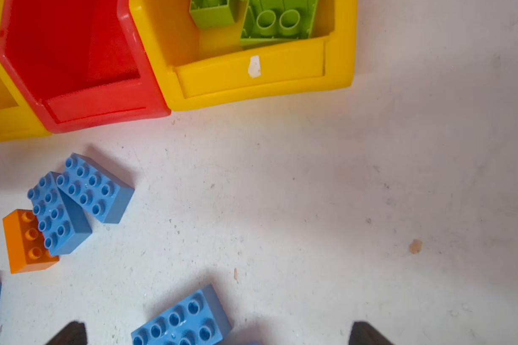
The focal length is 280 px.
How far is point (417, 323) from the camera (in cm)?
16.0
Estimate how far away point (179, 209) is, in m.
0.225
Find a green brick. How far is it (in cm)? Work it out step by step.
Position in the image: (279, 18)
Endpoints: (243, 22), (314, 18)
Span in the image = √((314 − 243)² + (22 − 18)²) = 71 px
True span ≈ 4.8 cm
Distance = focal length × true span ÷ span in the image = 280 × 4.8 ÷ 71 = 18.9 cm
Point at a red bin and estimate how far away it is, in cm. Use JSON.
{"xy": [71, 55], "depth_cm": 26.6}
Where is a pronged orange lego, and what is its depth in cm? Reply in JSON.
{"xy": [29, 257], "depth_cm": 23.7}
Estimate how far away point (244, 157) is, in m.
0.213
